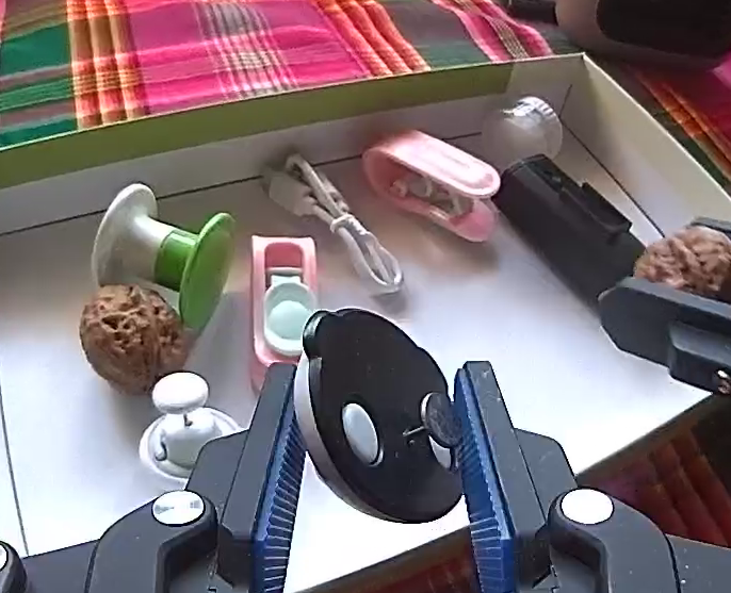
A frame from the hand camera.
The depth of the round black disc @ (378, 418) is 111 mm.
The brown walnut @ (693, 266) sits 142 mm from the camera.
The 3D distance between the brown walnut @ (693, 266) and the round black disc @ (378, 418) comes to 86 mm.
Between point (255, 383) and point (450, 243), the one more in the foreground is point (255, 383).
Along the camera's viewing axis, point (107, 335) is 156 mm out.
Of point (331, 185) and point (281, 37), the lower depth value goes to point (331, 185).
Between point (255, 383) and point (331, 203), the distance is 64 mm.
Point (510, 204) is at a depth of 224 mm.
